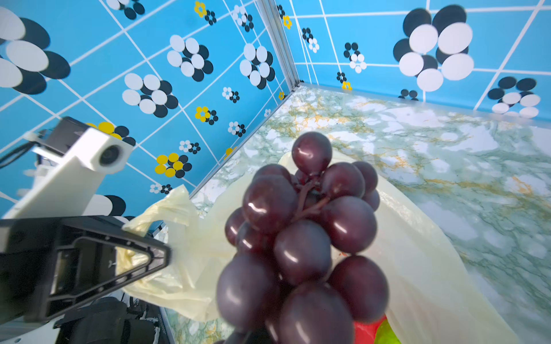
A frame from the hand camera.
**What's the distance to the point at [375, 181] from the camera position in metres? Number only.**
0.099

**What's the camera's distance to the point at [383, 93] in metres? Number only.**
0.575

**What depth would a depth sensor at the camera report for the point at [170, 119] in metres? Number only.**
0.549

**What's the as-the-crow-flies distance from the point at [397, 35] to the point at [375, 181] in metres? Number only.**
0.506

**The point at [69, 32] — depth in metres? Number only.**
0.378

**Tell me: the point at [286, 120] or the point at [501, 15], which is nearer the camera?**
point at [501, 15]

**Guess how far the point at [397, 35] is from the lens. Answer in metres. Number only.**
0.452

